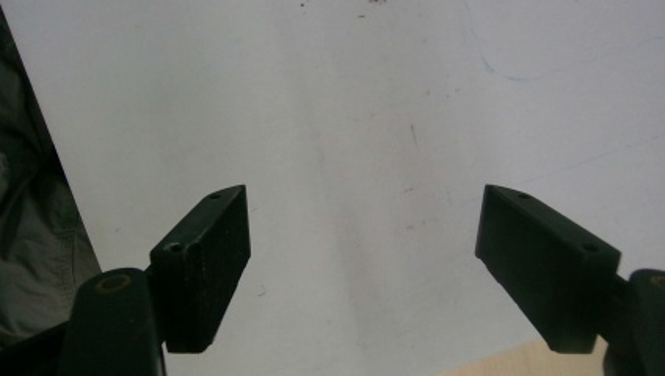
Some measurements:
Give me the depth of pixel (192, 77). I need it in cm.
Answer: Approximately 22.5 centimetres.
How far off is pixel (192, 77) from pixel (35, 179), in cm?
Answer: Just about 15.0 centimetres.
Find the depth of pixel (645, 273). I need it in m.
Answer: Estimated at 0.065 metres.
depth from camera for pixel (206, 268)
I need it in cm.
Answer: Roughly 7.2 centimetres.
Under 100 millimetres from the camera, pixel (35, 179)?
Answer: No
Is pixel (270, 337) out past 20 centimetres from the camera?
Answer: Yes
